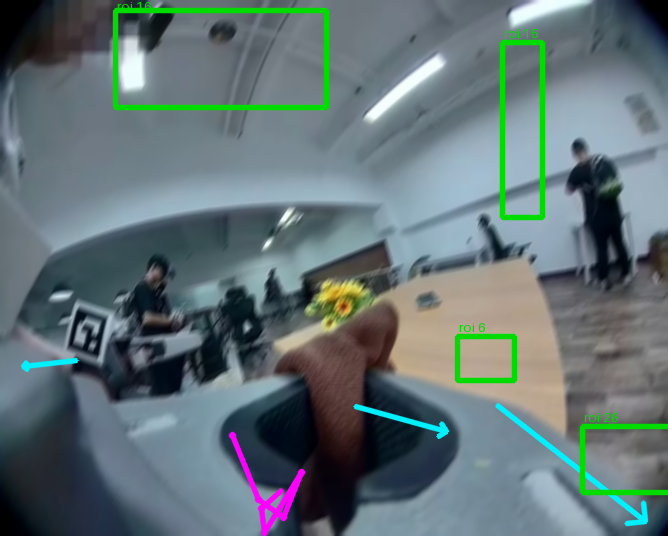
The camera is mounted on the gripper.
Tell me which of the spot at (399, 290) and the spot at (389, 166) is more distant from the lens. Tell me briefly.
I'd go with the spot at (389, 166).
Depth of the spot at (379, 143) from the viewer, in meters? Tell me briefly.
Roughly 3.04m from the viewpoint.
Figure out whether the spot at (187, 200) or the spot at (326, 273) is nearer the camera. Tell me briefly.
It's the spot at (187, 200).
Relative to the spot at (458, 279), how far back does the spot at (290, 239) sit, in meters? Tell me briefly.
Around 4.87m, I think.
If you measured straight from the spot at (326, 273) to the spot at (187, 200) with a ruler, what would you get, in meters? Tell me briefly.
Close to 4.40m.
